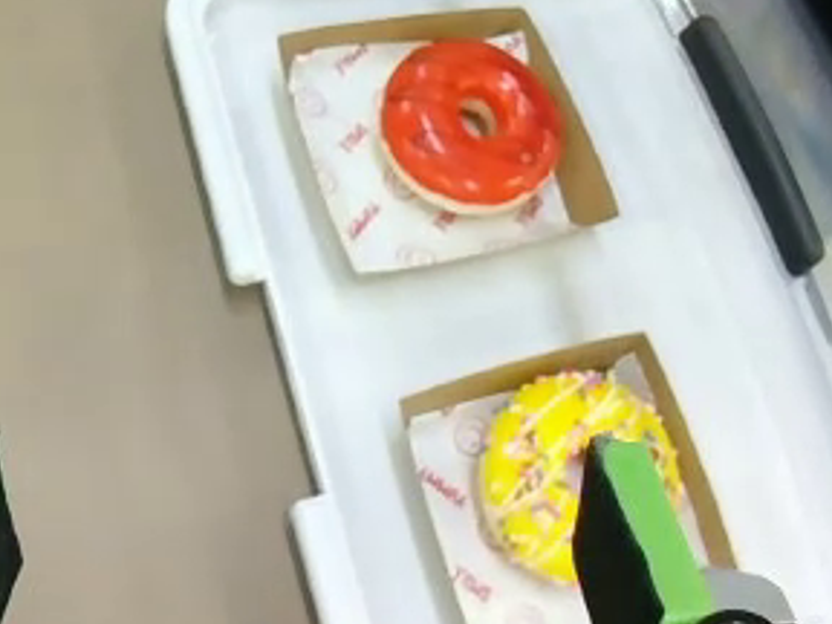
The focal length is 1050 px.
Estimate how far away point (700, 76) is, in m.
0.330
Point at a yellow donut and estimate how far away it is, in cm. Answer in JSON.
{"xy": [533, 457], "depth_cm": 42.3}
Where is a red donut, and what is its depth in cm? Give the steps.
Position in the image: (466, 117)
Endpoints: (382, 127), (559, 127)
Span in the image = 559 - 382 = 177 px
Real span: about 8.9 cm
Depth = focal length * real span / span in the image = 1050 * 8.9 / 177 = 52.8 cm
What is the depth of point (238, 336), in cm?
46.5
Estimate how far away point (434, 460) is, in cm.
43.9
